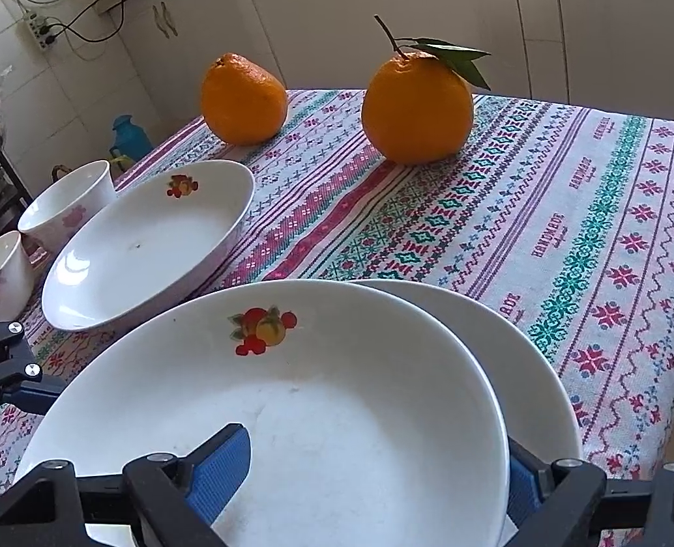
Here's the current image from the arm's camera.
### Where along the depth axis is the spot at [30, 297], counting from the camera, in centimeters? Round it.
40 centimeters.

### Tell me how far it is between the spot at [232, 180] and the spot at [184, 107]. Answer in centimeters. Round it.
161 centimeters.

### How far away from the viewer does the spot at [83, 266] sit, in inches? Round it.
14 inches.

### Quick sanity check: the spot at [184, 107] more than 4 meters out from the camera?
No.

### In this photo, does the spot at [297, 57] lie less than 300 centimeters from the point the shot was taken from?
Yes.

